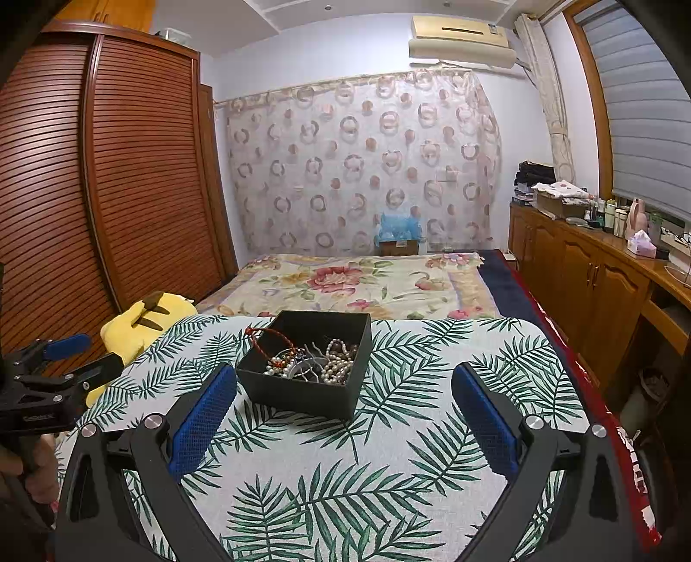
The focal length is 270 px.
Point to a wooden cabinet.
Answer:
(596, 281)

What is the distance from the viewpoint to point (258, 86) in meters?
1.72

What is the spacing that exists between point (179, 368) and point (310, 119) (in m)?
2.10

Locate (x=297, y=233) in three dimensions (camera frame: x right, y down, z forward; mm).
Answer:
(-404, -509, 2255)

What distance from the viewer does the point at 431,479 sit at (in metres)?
0.18

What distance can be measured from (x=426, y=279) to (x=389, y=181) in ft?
3.67

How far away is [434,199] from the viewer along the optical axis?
1951 millimetres

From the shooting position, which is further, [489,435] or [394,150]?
[394,150]

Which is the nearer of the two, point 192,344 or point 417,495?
point 417,495

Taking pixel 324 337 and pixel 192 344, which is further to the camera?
pixel 192 344

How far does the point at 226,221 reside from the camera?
7.037 ft

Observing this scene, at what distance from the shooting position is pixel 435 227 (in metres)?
2.03

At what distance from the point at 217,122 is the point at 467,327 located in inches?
101.12

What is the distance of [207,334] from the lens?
1.424ft

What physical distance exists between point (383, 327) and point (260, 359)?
18.5 cm

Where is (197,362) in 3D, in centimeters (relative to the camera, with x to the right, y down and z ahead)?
(-23.2, 11.1, 36.4)

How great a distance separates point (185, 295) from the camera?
3.677 feet

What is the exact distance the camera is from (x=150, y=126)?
752 millimetres

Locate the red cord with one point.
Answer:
(268, 335)
